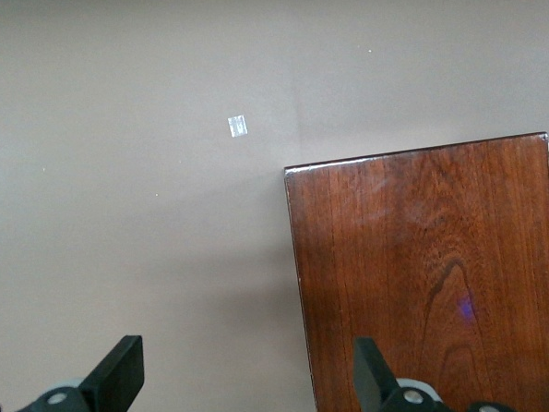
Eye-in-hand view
The spot at pixel (59, 142) appears at a camera distance of 55.1cm.
Of the spot at pixel (346, 54) and the spot at pixel (361, 294), the more remote from the camera is the spot at pixel (346, 54).
Along the camera's viewing axis, the spot at pixel (483, 128) is 54.7cm out.
The Euclidean distance from the spot at pixel (252, 32) to the spot at pixel (162, 392) measures 59.1cm.
The spot at pixel (346, 54) lies at a distance from the spot at pixel (59, 142) of about 46.2cm.
